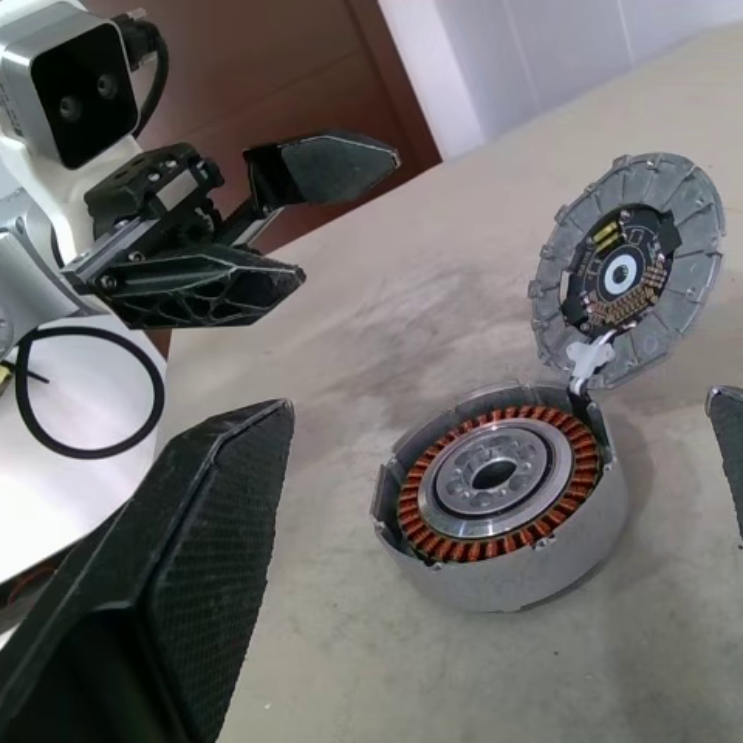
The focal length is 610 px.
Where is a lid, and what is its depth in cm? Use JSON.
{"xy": [629, 267], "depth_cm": 18.9}
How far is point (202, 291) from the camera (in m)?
0.19
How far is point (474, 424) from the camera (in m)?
0.21
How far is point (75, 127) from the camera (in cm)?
18.3
